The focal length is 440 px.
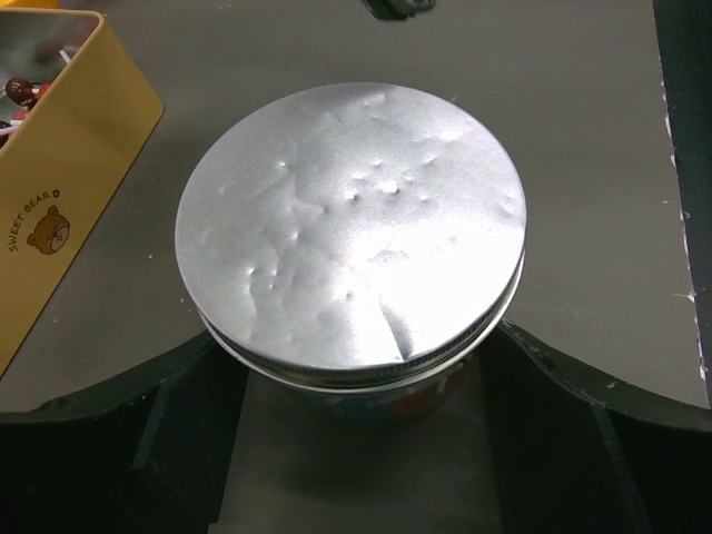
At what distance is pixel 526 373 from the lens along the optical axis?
0.099m

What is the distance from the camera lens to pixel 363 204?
98 mm

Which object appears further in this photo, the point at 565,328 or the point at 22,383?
the point at 22,383

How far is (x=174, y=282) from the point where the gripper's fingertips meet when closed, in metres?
0.087

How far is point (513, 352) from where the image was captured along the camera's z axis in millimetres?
107

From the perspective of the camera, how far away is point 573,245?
16.2 centimetres

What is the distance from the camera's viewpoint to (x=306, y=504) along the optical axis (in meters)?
0.136

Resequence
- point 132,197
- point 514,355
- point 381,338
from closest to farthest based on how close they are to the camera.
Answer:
point 381,338
point 514,355
point 132,197

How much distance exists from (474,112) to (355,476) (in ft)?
0.526

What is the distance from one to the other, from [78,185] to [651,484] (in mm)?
220

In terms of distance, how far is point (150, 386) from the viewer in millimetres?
85

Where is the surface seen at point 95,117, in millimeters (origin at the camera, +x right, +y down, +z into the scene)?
(-119, -67, 192)

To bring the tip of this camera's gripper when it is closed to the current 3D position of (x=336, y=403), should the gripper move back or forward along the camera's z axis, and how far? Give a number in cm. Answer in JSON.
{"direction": "back", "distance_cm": 4.0}

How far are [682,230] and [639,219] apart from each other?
1.5 cm

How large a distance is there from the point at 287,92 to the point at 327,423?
0.541 ft

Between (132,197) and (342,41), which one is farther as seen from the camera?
(342,41)

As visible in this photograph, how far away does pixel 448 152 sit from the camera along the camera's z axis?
103 mm

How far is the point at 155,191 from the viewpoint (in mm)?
206

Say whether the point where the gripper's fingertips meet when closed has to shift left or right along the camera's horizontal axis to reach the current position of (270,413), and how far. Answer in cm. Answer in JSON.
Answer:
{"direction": "left", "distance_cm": 3.3}

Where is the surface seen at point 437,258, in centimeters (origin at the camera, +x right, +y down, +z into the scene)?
(1.6, -0.2, 9.1)

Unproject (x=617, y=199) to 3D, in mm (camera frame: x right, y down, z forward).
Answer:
(100, -27, 168)

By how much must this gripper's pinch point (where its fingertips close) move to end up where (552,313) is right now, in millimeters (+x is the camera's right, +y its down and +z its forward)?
(66, -3, 3)

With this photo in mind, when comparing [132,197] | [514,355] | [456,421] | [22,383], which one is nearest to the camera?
[514,355]

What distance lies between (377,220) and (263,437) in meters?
0.093

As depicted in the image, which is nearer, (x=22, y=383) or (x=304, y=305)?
(x=304, y=305)

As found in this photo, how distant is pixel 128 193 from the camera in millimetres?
209

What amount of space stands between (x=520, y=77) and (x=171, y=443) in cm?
20.7
